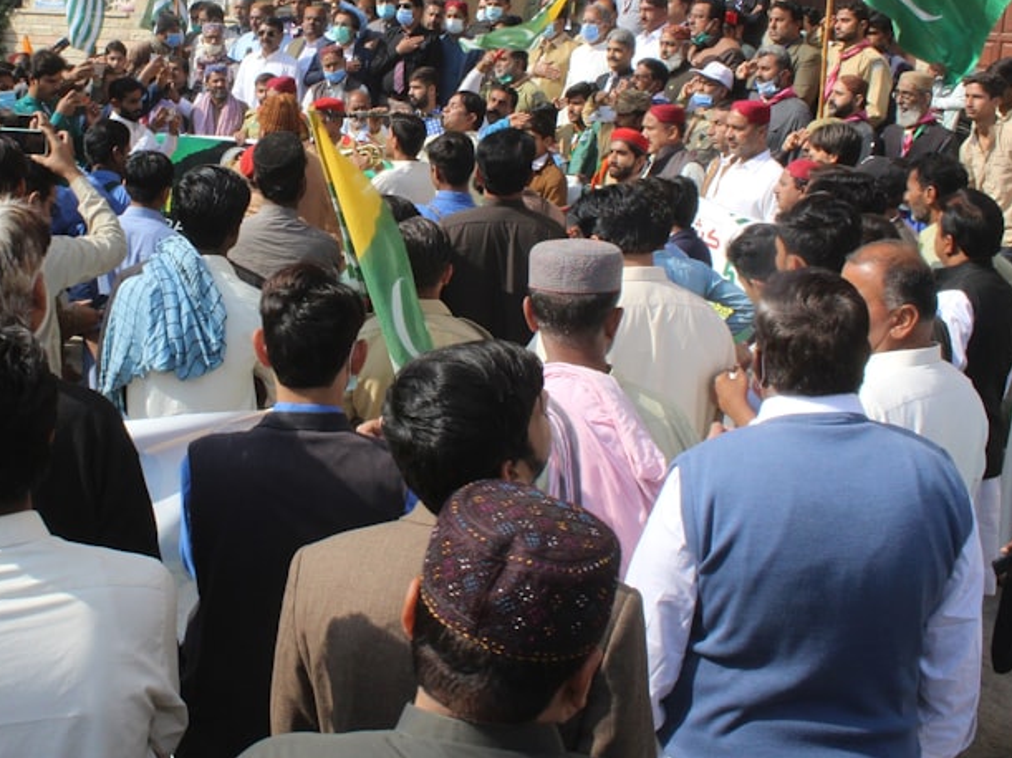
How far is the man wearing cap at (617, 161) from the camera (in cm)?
670.7
